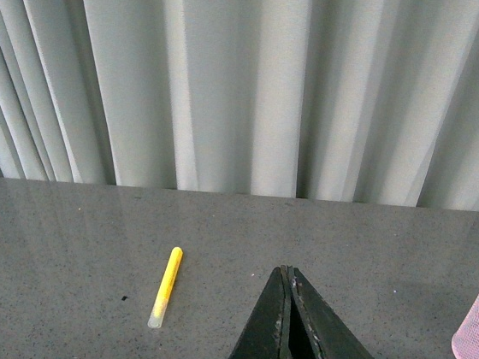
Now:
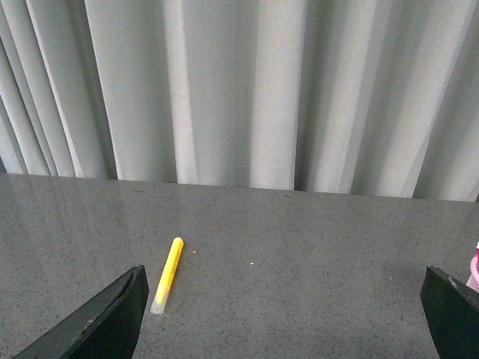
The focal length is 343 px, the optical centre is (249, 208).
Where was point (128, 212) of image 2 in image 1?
[127, 219]
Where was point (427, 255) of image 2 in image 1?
[432, 267]
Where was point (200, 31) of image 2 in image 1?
[202, 36]
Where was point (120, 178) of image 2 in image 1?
[118, 183]
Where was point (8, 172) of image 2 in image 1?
[5, 176]
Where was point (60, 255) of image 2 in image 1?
[56, 264]
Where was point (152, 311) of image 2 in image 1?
[150, 325]
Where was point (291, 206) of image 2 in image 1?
[292, 214]
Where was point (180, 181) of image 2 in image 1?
[179, 188]
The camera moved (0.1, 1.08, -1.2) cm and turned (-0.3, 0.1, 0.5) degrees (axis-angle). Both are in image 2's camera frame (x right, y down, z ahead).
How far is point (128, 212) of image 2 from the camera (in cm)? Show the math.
Same point in image 1: (127, 219)
Lens distortion: small
With the camera's turn undone = (127, 219) rotated by (0.3, -0.1, -0.5) degrees = (126, 218)
Disparity in y = 218 − 212 = 6 px, too small to triangulate
Depth ≈ 58.3 cm
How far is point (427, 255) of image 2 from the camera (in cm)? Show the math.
Same point in image 1: (432, 267)
Lens distortion: small
With the camera's turn undone = (432, 267) rotated by (0.3, -0.1, -0.5) degrees = (432, 264)
Disparity in y = 264 − 255 = 9 px, too small to triangulate
Depth ≈ 51.8 cm
